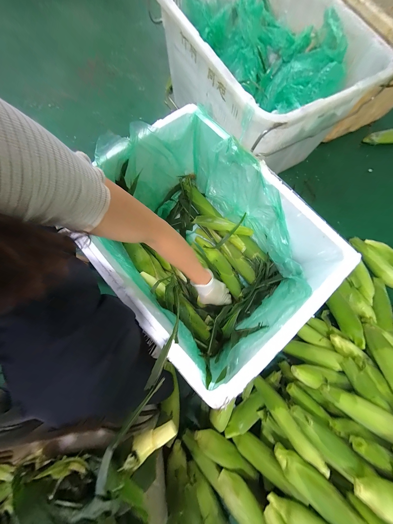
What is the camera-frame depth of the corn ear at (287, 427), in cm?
48.5
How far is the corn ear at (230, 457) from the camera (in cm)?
51.4
